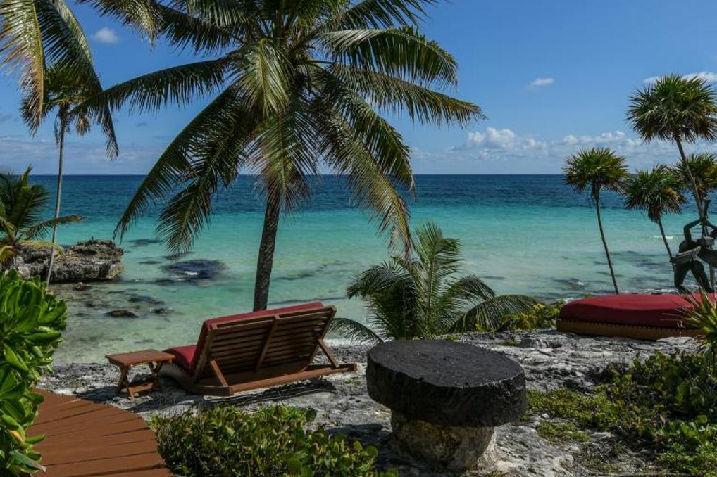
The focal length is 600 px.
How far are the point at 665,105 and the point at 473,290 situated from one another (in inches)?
482

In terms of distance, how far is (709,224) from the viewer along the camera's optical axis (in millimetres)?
11705

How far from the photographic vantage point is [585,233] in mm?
52318

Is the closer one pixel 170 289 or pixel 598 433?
pixel 598 433

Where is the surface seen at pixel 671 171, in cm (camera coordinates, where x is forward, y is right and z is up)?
(2716, 1240, 300)

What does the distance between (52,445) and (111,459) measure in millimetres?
579

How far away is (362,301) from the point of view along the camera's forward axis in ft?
74.5

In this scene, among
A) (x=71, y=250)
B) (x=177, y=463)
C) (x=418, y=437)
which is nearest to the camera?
(x=177, y=463)

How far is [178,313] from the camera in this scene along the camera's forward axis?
20528 mm

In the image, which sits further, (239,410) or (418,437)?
(239,410)

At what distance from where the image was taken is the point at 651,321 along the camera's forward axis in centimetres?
987

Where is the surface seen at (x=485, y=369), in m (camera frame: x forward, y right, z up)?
(5.40, 0.97, -1.02)

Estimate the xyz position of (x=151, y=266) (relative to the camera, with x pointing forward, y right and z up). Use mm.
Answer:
(29797, -10727, -1473)

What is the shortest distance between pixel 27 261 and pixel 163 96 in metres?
19.0

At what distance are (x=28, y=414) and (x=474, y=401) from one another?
3480mm

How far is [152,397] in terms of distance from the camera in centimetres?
738

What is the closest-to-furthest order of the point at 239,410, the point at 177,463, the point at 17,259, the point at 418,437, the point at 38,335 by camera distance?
the point at 38,335, the point at 177,463, the point at 418,437, the point at 239,410, the point at 17,259

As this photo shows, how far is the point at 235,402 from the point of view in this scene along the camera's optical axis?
713 centimetres

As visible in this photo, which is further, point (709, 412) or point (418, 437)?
point (709, 412)

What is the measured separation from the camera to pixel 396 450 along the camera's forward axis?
5.58m

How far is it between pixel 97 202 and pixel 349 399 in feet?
230

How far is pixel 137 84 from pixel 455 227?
45.1m

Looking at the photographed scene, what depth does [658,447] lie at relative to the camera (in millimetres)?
5914
